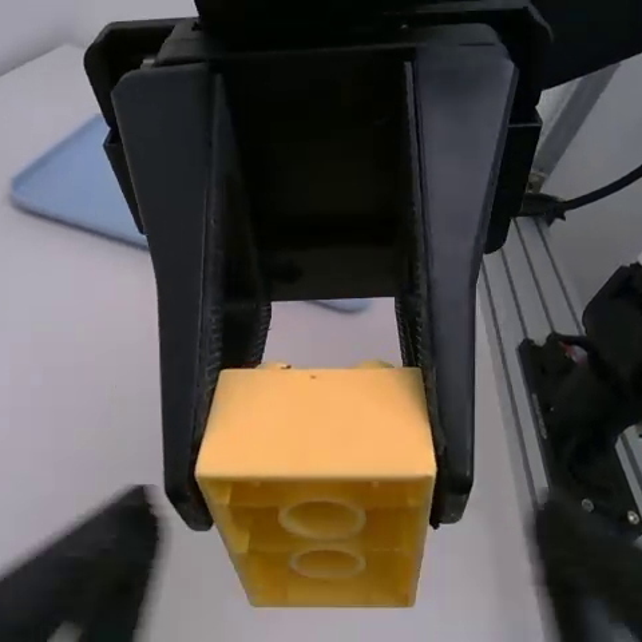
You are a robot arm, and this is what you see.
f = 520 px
A gripper closing on the block needs an opening of about 1.2 in.
The estimated depth of the block from the camera is 2.8 in.
